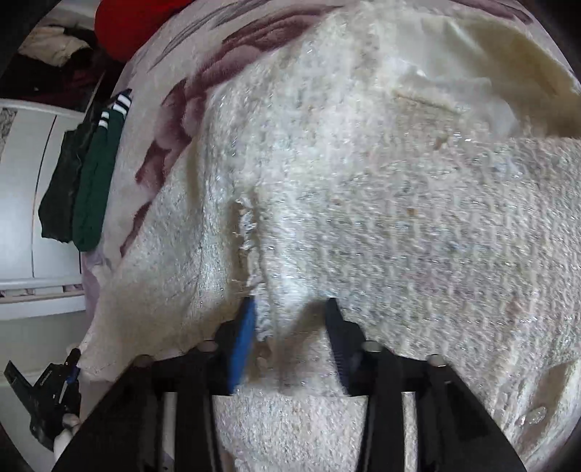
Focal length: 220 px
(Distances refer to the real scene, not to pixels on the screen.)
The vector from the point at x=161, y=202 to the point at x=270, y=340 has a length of 4.3 inches.
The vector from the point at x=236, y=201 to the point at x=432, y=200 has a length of 3.9 inches.
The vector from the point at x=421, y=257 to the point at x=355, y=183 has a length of 1.9 inches.
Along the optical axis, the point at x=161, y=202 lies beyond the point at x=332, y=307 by 1.2 inches.
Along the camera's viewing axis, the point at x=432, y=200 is 3.7 inches out.
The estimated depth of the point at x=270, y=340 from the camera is 4.3 inches.
